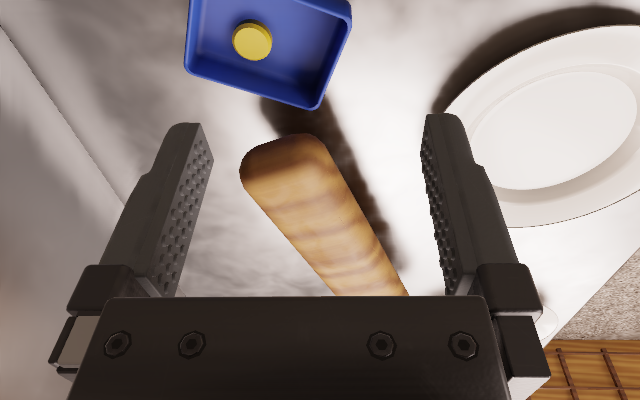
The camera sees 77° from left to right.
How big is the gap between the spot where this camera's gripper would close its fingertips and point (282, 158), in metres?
0.261

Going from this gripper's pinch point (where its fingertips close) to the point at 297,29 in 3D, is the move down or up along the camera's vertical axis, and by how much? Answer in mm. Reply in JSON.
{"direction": "up", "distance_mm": 135}

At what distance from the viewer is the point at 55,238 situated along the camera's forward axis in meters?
0.434

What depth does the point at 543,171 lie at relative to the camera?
0.487 metres

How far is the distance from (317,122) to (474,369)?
0.404 meters

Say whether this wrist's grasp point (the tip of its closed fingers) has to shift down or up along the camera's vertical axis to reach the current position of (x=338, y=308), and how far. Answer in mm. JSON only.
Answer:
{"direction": "down", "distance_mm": 39}

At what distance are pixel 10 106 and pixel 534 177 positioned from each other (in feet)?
1.889

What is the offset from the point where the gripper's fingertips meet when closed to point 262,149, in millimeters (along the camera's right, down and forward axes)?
(-56, -31, 273)

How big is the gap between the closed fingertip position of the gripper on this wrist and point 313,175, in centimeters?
26.1

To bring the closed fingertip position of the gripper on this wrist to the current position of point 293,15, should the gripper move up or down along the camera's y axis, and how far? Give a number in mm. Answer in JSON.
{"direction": "up", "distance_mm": 143}

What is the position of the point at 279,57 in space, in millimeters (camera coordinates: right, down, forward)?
(-39, -137, 385)

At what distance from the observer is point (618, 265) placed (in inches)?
25.60

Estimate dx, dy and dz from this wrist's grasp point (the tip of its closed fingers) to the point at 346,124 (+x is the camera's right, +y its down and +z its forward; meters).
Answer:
(0.032, -0.065, 0.320)

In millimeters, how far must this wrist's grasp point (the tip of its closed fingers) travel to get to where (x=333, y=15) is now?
233

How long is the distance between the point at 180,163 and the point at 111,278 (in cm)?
3.9

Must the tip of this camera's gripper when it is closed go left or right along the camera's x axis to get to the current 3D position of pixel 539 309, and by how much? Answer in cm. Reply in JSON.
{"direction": "right", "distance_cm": 4.4}

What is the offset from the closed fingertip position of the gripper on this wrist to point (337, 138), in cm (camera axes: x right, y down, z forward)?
(2.3, -5.2, 33.6)

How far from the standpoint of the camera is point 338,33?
1.181 feet

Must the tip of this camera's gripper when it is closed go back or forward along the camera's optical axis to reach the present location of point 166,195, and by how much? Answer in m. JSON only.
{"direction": "back", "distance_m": 0.024}

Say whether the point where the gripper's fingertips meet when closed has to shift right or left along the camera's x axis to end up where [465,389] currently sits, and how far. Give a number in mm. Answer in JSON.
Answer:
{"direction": "right", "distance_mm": 24}
